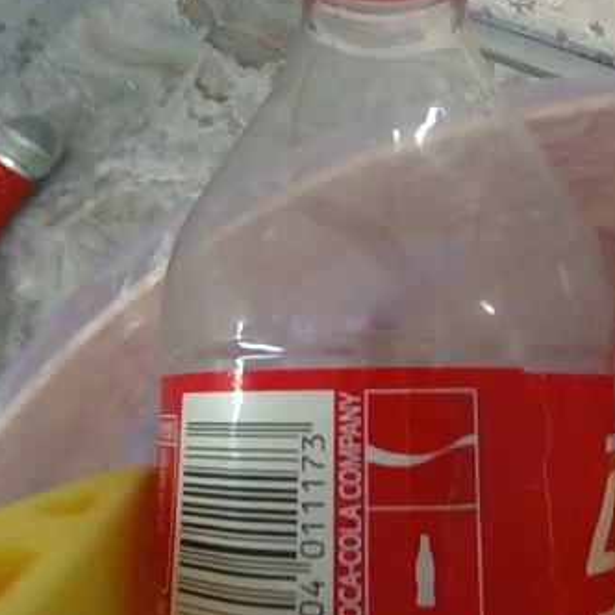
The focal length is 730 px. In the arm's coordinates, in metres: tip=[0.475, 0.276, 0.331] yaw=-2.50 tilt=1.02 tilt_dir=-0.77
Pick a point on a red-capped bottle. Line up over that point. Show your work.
Red-capped bottle: at (376, 245)
Spot straight below the gripper: (386, 500)
Error right in the image ≈ 0.006 m
Error up in the image ≈ 0.022 m
Image right, in the arm's axes = (cos(yaw), sin(yaw)) = (cos(-2.50), sin(-2.50)) = (-0.801, -0.598)
Image up, in the arm's axes = (-sin(yaw), cos(yaw)) = (0.598, -0.801)
Move = error right * image right + error up * image up = 0.006 * (-0.801, -0.598) + 0.022 * (0.598, -0.801) = (0.008, -0.021) m
New position = tip + move = (0.475, 0.276) + (0.008, -0.021) = (0.483, 0.255) m
Length of the move = sqrt(0.008^2 + (-0.021)^2) = 0.022 m
Already lined up (within 0.02 m)? 0.022 >= 0.02, so no
